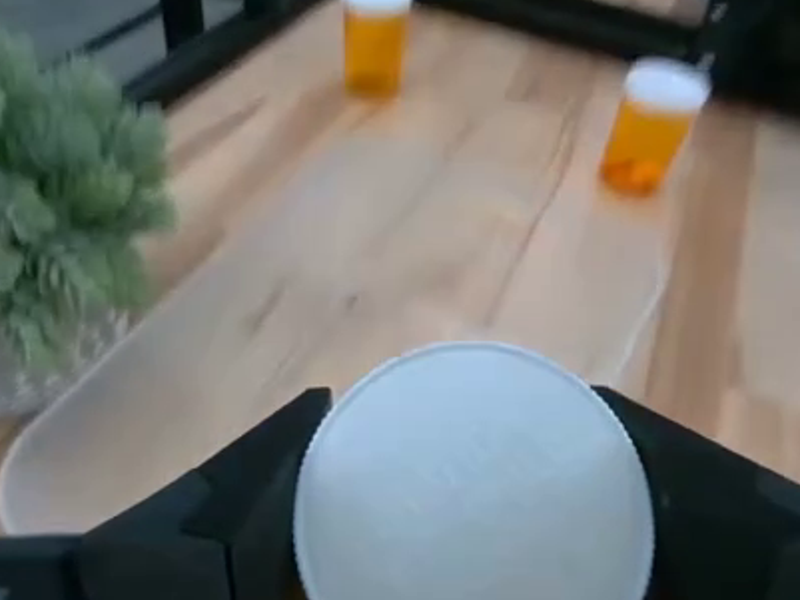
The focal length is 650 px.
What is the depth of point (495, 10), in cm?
53.7
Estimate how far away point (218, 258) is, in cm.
32.9
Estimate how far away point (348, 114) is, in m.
0.429
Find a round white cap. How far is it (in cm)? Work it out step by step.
Location: (669, 84)
Edges: (629, 73), (707, 97)
Size in pixels = sqrt((707 - 629)**2 + (97 - 73)**2) = 82 px
True size ~ 4.5 cm
Depth = focal length * true size / size in pixels = 650 * 4.5 / 82 = 35.7 cm
